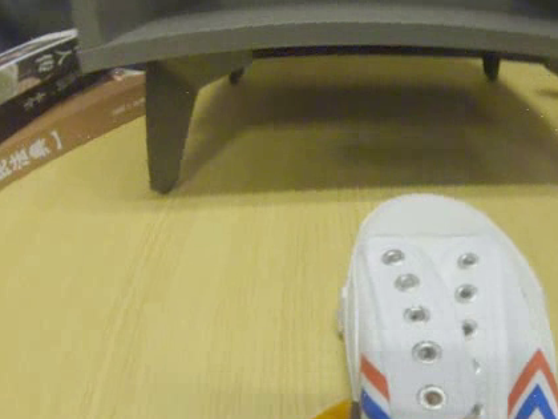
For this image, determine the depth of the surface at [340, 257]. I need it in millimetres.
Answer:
266 mm
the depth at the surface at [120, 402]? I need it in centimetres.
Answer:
19.4 cm
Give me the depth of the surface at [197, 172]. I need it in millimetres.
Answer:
376 mm
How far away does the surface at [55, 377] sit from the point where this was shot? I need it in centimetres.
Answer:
21.3 cm
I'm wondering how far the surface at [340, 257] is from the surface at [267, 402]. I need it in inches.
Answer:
4.5 in
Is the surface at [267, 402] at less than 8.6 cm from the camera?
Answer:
no
